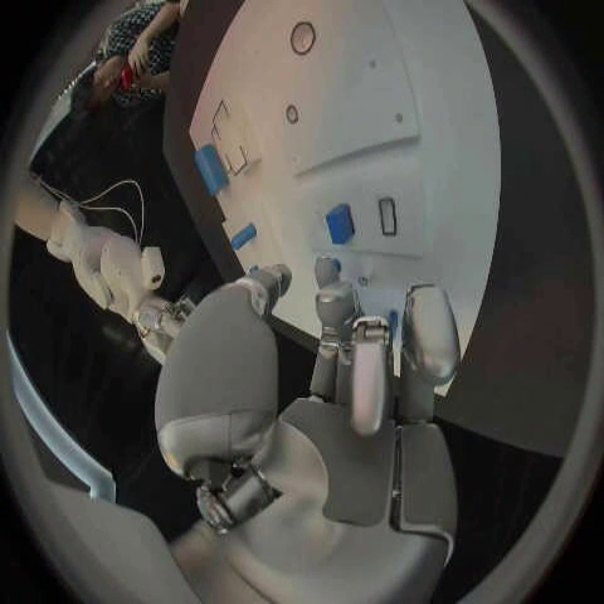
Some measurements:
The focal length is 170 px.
What is the Euclidean distance between the block at (340,223) and pixel (272,210) in centimeters? No need to be exact.
approx. 11 centimetres
